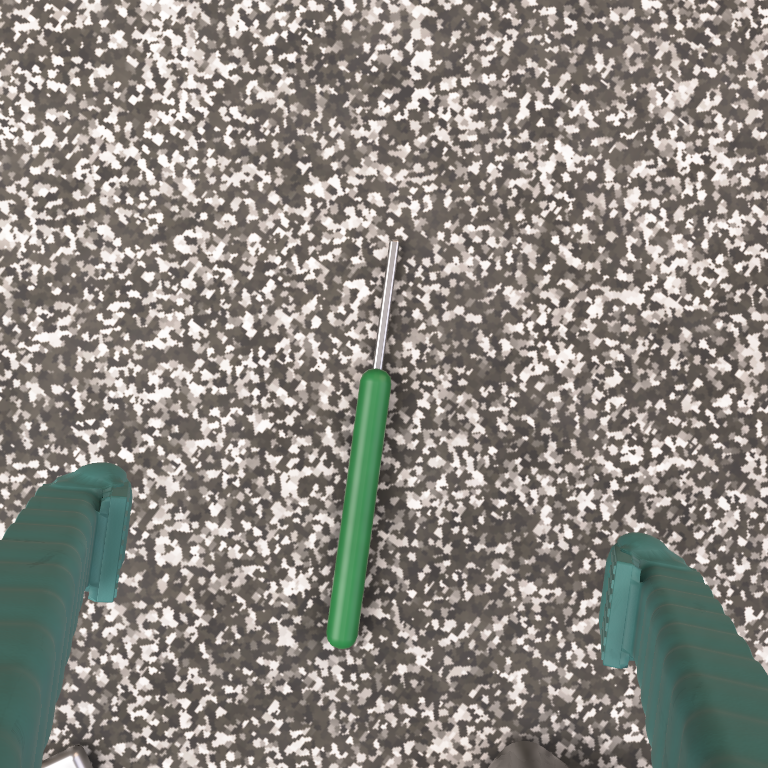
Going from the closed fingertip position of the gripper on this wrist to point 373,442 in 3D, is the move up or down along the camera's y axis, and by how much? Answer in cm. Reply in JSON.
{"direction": "up", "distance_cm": 3.8}

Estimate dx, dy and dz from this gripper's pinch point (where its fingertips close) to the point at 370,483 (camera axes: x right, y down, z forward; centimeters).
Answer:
(-0.1, -1.5, 10.4)

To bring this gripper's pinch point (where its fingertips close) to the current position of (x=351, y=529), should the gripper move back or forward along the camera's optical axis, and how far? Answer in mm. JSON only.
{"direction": "forward", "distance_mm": 104}

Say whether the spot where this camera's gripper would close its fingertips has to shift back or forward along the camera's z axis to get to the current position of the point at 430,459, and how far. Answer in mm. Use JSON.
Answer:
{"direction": "forward", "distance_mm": 122}

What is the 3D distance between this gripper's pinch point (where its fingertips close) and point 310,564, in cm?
13.1

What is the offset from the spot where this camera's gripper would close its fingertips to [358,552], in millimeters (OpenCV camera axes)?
(-7, 24, 104)

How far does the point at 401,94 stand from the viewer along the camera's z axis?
0.41 m

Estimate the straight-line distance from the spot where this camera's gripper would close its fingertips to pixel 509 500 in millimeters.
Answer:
147

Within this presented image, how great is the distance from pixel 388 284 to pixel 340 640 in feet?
0.66

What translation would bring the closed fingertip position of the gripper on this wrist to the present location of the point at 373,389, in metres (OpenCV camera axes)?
(0.001, -0.067, 0.103)

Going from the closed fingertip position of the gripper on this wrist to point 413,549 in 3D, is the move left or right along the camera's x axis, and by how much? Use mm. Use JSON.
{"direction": "right", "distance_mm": 24}

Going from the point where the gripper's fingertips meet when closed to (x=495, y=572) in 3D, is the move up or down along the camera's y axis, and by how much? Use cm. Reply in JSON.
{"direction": "down", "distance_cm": 4.0}

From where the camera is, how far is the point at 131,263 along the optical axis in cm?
41.3

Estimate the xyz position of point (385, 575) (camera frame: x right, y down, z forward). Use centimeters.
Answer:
(0.1, 11.1, 41.7)

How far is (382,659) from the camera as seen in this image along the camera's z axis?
417 mm

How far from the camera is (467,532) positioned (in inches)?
16.44

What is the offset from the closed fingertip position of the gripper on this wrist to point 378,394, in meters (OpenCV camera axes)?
(0.004, -0.064, 0.104)

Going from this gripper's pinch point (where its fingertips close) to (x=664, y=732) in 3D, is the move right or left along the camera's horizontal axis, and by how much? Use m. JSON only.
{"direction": "right", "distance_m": 0.071}
